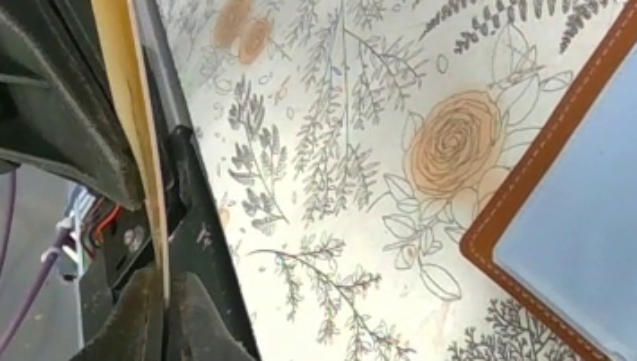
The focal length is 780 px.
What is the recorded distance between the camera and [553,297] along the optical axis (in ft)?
0.690

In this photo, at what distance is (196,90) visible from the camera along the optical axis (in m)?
0.455

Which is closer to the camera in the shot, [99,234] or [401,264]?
[401,264]

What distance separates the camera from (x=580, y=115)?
226mm

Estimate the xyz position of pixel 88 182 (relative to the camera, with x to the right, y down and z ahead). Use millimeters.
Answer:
(-55, 0, 178)

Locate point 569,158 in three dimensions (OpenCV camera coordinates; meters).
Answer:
(0.065, -0.006, 0.221)

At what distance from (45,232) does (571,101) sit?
1.465ft

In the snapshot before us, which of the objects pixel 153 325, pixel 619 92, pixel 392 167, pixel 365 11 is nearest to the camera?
pixel 153 325

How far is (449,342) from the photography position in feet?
0.803

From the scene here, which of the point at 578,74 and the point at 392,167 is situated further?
the point at 392,167

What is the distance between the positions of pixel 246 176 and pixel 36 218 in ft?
0.989

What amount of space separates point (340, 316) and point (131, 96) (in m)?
0.155

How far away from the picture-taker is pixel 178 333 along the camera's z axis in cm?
10.5

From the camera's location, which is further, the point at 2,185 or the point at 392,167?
the point at 2,185

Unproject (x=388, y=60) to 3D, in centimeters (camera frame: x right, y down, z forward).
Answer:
(2.6, -4.8, 32.0)

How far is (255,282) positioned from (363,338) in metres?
0.074

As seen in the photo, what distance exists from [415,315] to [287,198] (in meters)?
0.098

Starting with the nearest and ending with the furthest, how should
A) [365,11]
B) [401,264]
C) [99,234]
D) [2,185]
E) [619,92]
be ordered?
[619,92] < [401,264] < [365,11] < [99,234] < [2,185]

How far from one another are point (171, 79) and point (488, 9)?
253 millimetres

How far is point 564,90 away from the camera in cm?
24.8

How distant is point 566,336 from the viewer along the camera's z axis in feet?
0.709

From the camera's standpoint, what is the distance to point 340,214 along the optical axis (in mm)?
308

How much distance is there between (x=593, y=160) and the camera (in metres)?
0.217
